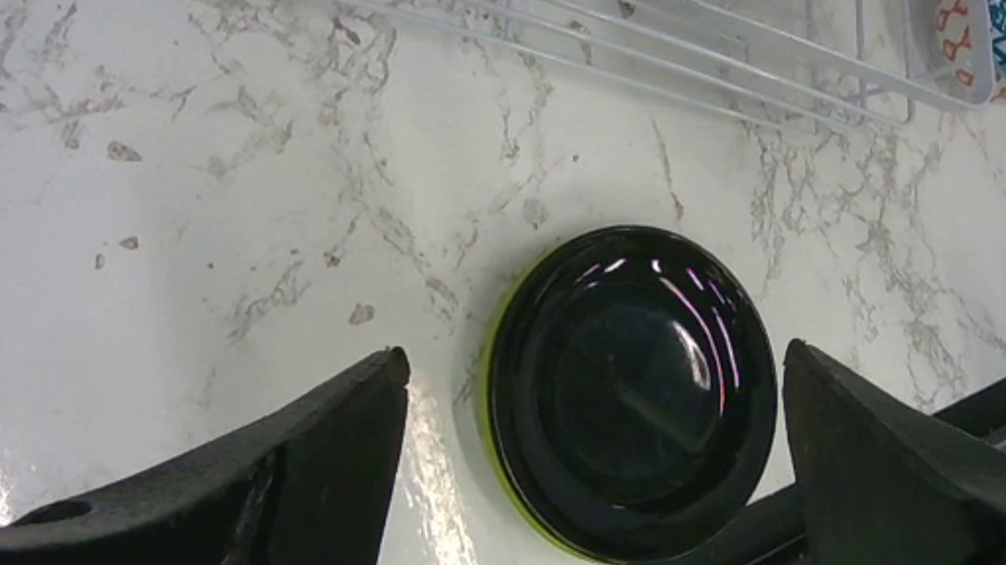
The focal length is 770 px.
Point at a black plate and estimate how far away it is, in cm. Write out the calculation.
Pixel: (640, 426)
Edges: (631, 227), (631, 562)
Apparent span = 562 − 227 = 335 px
Real span ≈ 14.5 cm
Depth = focal length × real span / apparent span = 770 × 14.5 / 335 = 33.3 cm
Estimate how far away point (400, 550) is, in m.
0.30
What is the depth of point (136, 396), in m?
0.27
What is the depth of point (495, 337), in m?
0.32
